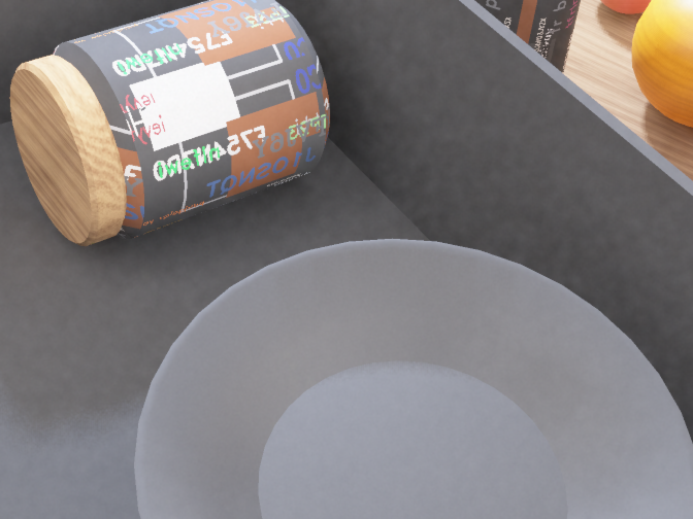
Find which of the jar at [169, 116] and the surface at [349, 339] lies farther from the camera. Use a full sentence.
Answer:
When the jar at [169, 116] and the surface at [349, 339] are compared by camera distance, the farther is the jar at [169, 116].
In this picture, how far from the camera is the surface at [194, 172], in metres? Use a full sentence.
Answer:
The range from the camera to the surface at [194, 172] is 0.560m.
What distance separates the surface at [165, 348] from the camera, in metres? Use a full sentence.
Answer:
The distance from the camera to the surface at [165, 348] is 0.556m.
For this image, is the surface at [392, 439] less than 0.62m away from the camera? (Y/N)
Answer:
Y.
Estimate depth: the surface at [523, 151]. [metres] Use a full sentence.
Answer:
The camera is separated from the surface at [523, 151] by 0.536m.
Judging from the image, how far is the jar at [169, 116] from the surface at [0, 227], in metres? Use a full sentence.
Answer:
In the real scene, the jar at [169, 116] and the surface at [0, 227] are separated by 0.099m, point to point.
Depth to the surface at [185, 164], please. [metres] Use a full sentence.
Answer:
Seen from the camera, the surface at [185, 164] lies at a depth of 0.556m.
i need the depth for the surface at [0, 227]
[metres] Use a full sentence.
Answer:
The z-distance from the camera to the surface at [0, 227] is 0.597m.
